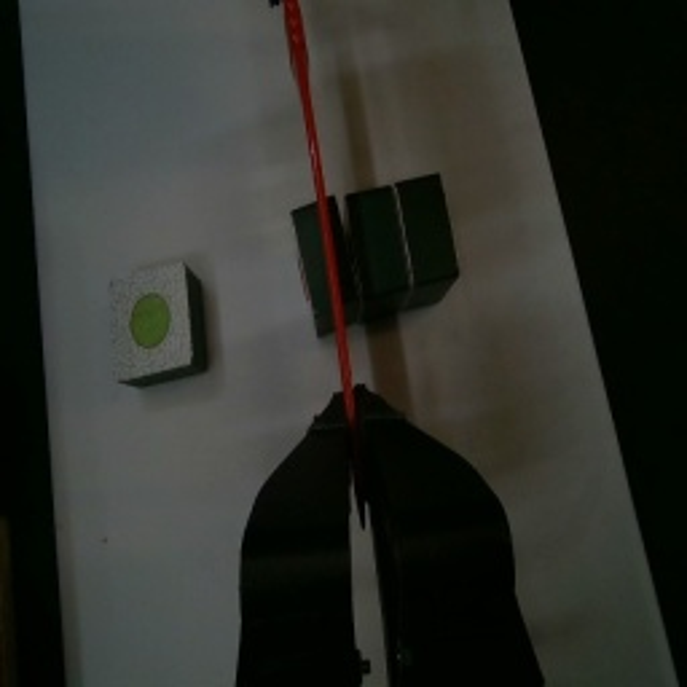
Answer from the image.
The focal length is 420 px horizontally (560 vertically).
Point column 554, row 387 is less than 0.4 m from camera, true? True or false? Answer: True.
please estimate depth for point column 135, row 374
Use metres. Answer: 0.186
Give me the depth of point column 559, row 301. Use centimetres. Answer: 20.9
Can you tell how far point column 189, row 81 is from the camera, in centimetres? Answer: 23.4
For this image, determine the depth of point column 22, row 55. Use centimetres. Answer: 23.6
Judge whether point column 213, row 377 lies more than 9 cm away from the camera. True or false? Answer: True.
